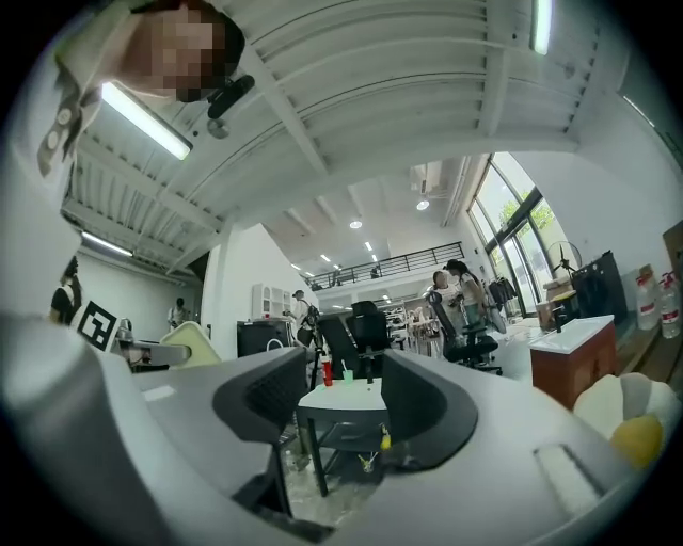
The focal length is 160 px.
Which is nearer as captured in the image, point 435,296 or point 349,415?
point 349,415

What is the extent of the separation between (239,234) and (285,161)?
1.15m

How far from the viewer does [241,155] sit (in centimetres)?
125.7

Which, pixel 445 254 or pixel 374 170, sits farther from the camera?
pixel 445 254

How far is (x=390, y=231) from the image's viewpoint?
7.02 m

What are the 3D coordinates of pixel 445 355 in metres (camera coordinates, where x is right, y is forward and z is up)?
(1.055, 1.399, -0.904)

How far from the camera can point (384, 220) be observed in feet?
23.48

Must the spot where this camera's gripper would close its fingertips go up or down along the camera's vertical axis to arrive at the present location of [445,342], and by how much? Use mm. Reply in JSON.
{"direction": "down", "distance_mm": 746}

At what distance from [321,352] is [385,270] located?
5.58 m

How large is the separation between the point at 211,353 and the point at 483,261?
22.122 feet

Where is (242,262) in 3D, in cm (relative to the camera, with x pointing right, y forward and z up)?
(-199.8, 283.4, 12.9)

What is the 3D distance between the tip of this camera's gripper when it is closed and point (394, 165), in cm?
175.3

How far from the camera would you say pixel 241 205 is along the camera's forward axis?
190.5 centimetres

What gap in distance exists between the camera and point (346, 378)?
0.96 m

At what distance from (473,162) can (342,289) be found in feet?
21.73

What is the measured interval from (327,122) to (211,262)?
268.6 centimetres

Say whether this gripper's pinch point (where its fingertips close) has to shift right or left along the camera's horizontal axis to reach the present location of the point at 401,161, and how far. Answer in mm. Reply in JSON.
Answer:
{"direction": "right", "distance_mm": 563}

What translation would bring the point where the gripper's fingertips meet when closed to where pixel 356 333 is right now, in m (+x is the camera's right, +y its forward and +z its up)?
(0.145, 1.627, -0.668)

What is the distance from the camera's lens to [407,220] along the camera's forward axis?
685.0cm

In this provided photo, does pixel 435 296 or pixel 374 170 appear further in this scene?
pixel 435 296

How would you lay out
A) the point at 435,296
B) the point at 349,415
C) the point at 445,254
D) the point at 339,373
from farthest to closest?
the point at 445,254, the point at 435,296, the point at 339,373, the point at 349,415

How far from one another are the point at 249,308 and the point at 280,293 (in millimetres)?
833

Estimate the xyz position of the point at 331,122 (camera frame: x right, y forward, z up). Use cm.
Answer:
(-12.0, 113.1, 131.9)

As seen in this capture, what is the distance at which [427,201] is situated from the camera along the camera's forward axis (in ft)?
17.77

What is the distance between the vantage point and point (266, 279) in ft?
11.14

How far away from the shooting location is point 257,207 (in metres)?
1.80

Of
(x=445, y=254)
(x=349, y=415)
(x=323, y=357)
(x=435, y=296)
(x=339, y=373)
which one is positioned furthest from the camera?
(x=445, y=254)
